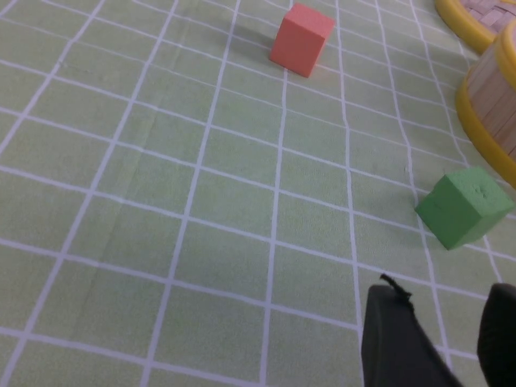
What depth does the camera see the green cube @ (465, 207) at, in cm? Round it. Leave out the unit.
28

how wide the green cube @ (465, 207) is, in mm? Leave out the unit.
49

